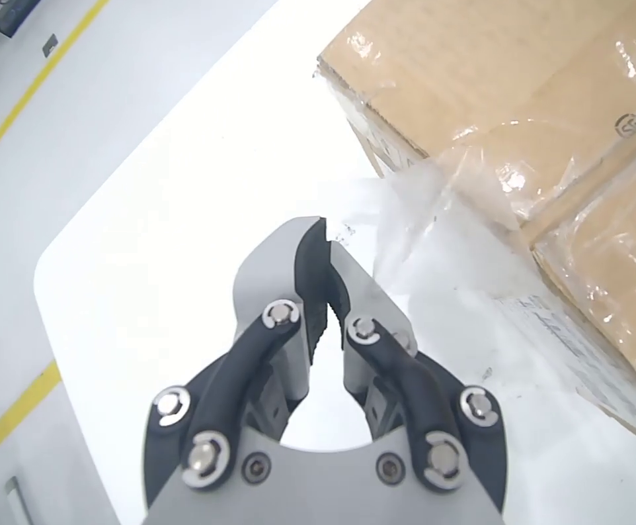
**distance from camera to the spot at pixel (48, 482)? A rough figure will do. Tell me briefly.**
Somewhere near 1251mm.

**Now find how far the spot at pixel (34, 506) is from the spot at pixel (263, 83). A rough figure will do. Tell me briefly.**
Around 1919mm, point to point.

**The spot at pixel (350, 230) — depth? A rough figure will do. Tell me briefly.**
299mm.

**What distance separates the spot at pixel (145, 391) from the camera? A rough figure will do. Tell me briefly.**
365mm.

**does the spot at pixel (34, 506) sit further than 500mm away from the lens
(Y/N)**
Y

**The spot at pixel (376, 118) is how far from the camera? A rough figure will do. Tell me briefly.**
Approximately 129mm.

